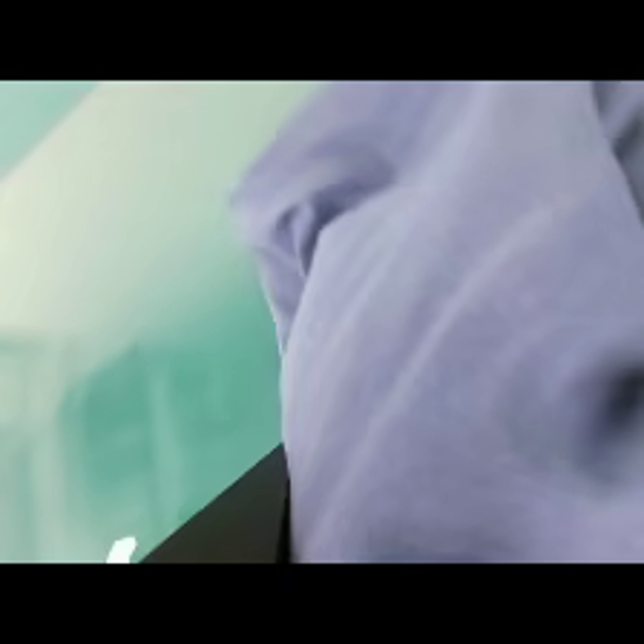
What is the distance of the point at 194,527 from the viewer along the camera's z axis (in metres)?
0.12

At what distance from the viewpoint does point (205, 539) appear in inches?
4.40

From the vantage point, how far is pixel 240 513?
123mm

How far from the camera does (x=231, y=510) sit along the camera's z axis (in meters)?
0.12

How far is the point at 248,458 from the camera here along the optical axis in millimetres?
408

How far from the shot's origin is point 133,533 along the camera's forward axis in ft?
1.54

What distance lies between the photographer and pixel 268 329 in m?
0.40

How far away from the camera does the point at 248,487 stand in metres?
0.14

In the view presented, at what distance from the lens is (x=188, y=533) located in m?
0.11
